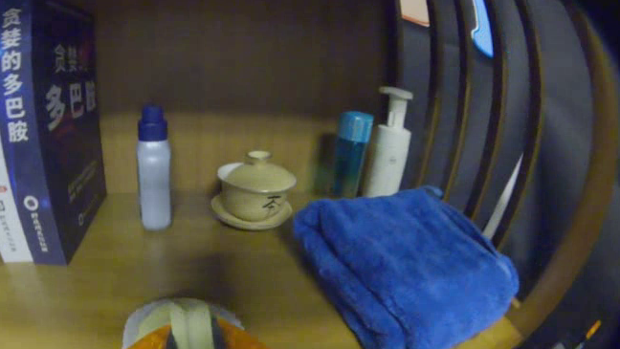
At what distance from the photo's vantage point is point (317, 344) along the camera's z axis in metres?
0.195

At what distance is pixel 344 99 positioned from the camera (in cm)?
44.9

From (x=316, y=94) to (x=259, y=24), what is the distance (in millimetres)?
132

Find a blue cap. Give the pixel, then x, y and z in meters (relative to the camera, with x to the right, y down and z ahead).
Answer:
(153, 124), at (-0.147, -0.059, 0.274)

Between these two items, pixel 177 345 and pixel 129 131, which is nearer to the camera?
pixel 177 345

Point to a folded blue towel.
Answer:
(405,270)

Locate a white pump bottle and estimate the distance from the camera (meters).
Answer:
(388, 144), 0.391 meters

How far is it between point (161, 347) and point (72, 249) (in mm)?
209

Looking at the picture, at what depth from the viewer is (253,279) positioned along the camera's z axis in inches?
9.97

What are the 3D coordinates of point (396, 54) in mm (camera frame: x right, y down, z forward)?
(142, -198, 419)

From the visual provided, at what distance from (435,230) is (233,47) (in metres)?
0.330

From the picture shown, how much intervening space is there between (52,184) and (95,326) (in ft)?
0.459

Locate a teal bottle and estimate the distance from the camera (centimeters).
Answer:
(350, 151), 37.8 centimeters

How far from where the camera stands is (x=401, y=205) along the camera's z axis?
0.318 metres

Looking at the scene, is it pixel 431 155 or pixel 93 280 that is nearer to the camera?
pixel 93 280

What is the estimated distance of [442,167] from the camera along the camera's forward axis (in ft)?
1.200

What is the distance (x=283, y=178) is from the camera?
329mm

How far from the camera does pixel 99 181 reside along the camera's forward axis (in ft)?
1.068

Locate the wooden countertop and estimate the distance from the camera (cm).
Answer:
[28, 312], 14.0 cm

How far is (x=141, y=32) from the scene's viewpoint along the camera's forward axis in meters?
0.309

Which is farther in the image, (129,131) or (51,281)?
(129,131)

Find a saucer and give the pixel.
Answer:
(245, 225)

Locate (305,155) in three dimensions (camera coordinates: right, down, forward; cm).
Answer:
(-0.5, -3.1, 45.4)
